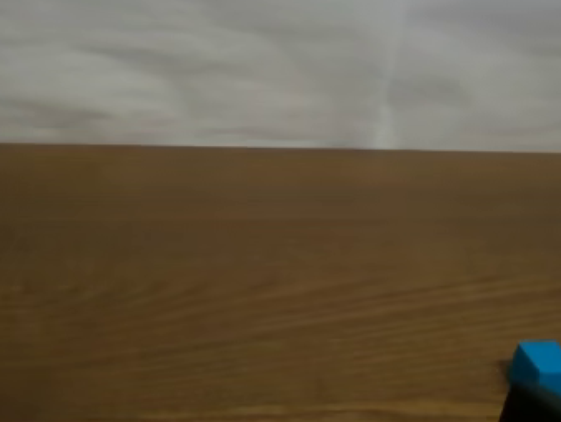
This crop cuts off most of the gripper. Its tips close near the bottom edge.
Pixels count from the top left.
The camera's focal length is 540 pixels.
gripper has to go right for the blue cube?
yes
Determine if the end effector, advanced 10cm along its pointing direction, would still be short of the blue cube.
yes
